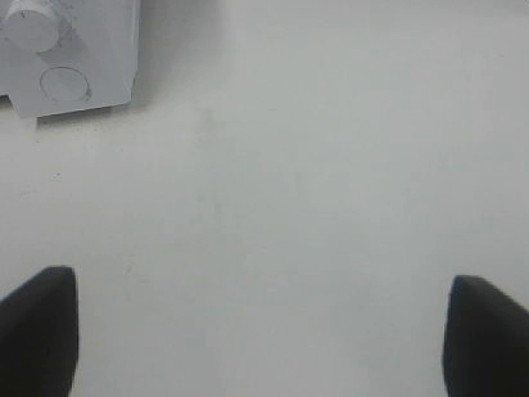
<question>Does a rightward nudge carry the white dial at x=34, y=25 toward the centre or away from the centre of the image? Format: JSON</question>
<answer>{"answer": "toward the centre"}</answer>
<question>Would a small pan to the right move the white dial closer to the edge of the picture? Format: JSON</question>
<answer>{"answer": "yes"}</answer>
